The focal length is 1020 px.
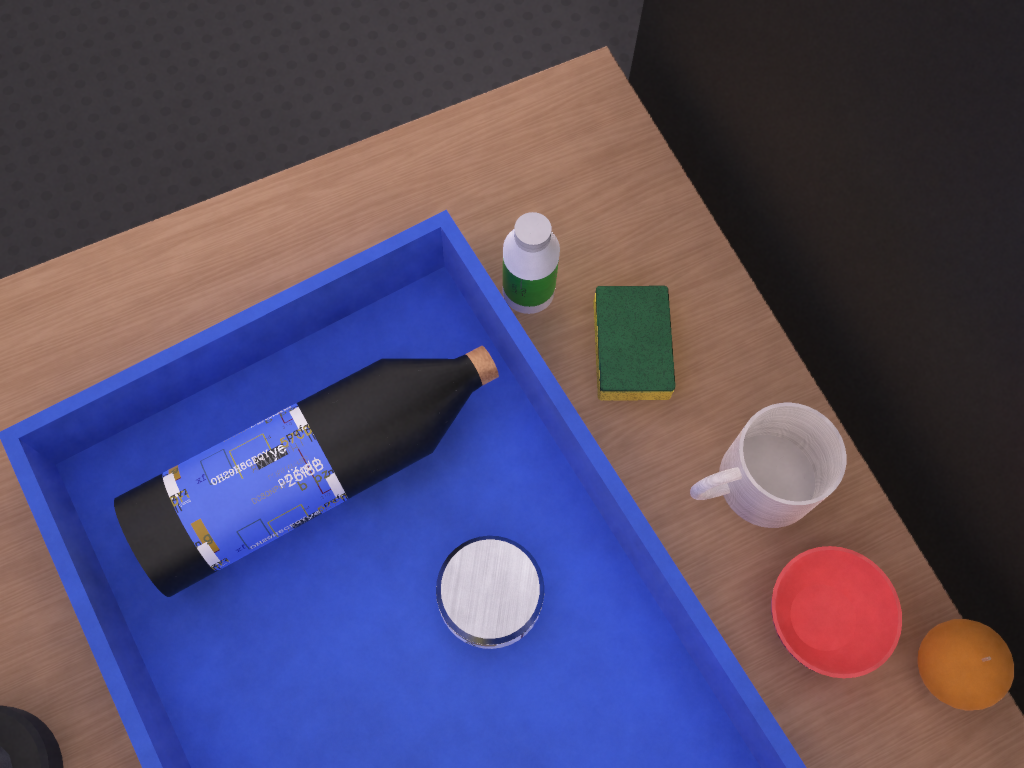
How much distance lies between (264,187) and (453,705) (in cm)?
50.4

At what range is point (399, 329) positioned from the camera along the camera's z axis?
90.9 cm

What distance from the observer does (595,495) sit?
0.836 meters

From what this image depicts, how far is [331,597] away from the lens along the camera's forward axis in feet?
2.701

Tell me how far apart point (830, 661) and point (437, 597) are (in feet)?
1.029

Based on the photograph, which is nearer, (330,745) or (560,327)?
(330,745)

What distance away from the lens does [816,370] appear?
38.94 inches

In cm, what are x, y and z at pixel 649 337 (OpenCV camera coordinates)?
(11.9, -4.0, 88.2)

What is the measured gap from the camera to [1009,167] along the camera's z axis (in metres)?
0.633

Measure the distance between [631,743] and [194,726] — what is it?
33.8cm

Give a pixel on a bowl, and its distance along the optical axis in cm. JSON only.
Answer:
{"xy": [836, 612], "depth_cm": 82.5}

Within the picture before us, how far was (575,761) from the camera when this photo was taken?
0.782 m

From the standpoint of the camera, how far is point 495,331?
873 millimetres

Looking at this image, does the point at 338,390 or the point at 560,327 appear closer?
the point at 338,390

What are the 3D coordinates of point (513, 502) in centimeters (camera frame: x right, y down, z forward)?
(0.1, 9.9, 85.4)

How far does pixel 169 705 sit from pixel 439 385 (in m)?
0.325

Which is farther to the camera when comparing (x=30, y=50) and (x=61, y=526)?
(x=30, y=50)

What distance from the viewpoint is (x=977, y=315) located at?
722 mm
